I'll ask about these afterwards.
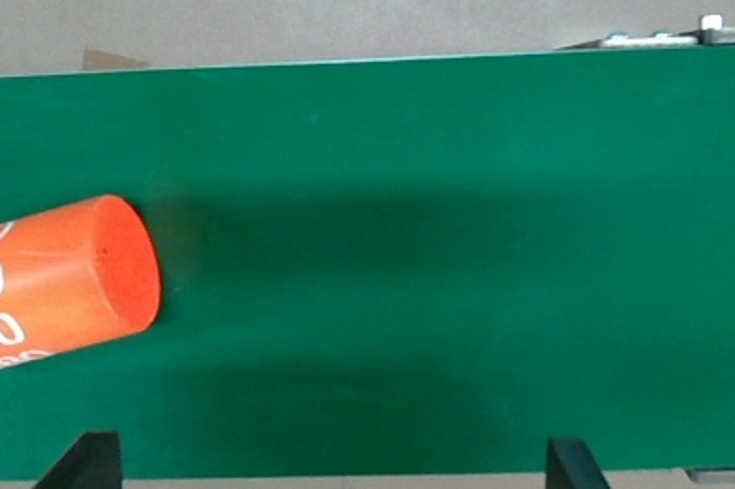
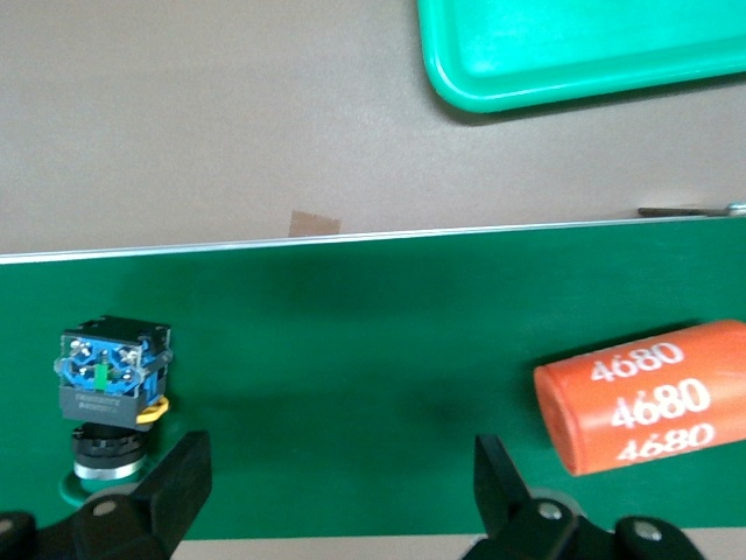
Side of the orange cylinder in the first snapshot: left.
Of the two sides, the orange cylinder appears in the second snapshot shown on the right.
